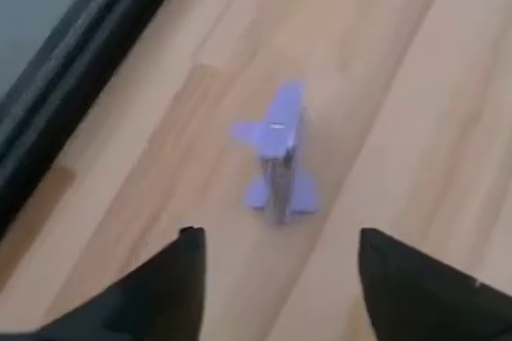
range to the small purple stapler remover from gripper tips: 7 centimeters.
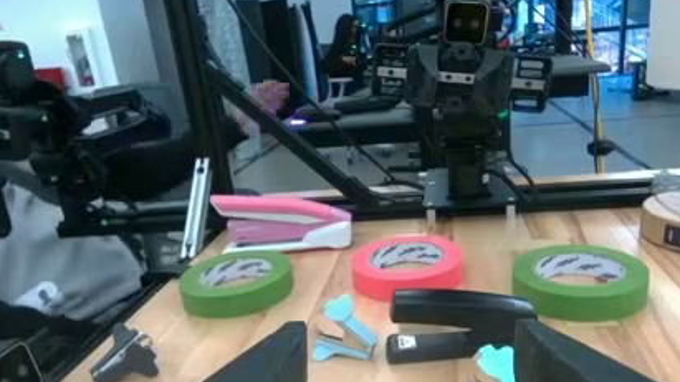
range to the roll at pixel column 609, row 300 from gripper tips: 40 centimeters.
